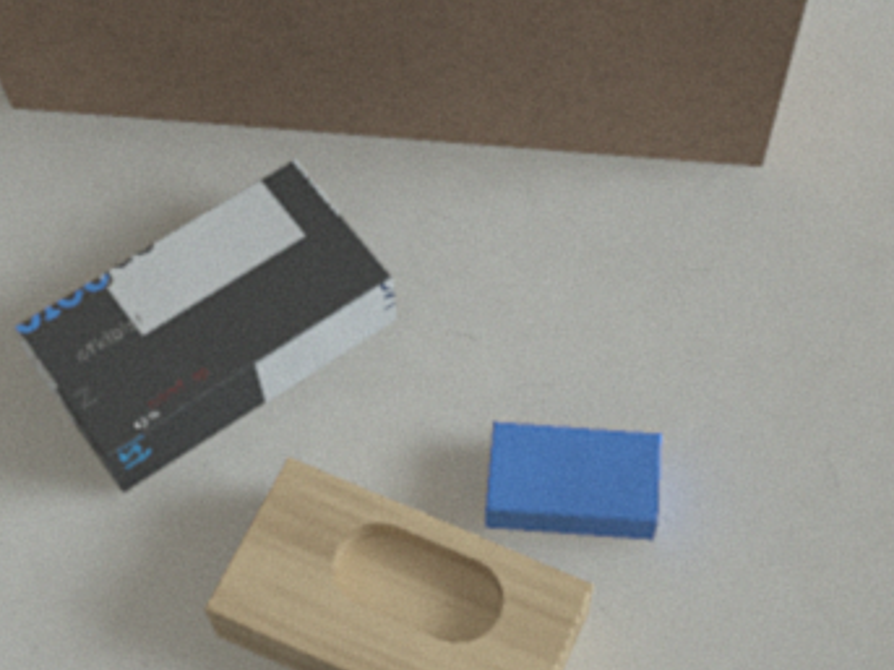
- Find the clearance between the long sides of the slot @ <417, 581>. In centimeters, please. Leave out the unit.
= 2.6
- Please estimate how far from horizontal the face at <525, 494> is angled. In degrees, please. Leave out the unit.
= 0
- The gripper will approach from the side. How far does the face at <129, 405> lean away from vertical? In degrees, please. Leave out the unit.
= 90
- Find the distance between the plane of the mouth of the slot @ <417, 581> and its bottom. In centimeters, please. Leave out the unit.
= 1.0
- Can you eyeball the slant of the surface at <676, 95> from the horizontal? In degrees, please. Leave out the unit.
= 90
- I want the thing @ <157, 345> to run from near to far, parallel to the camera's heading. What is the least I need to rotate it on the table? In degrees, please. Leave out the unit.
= 56
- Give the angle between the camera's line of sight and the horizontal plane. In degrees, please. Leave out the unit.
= 61
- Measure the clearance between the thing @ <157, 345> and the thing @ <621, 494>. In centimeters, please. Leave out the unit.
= 5.3
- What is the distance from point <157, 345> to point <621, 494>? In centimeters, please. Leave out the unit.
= 14.5
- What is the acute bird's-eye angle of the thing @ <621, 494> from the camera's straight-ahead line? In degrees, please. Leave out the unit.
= 83
